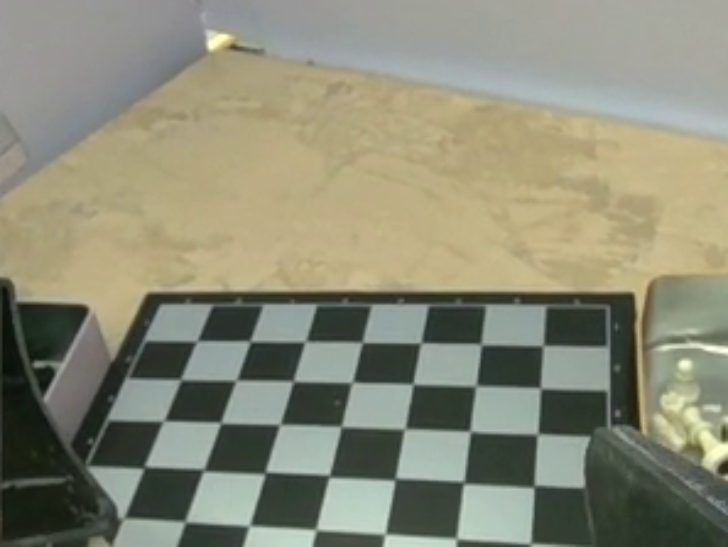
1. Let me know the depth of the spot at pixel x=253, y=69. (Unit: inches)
35.2 in, roughly.
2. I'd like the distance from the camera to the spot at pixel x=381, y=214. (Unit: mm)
I'd estimate 700 mm.
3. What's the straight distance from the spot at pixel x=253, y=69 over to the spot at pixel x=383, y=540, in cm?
They're about 52.6 cm apart.
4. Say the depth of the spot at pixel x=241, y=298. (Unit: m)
Maybe 0.620 m.
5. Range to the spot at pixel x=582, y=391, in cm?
52.3 cm or so.
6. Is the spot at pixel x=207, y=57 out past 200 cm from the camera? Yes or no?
no
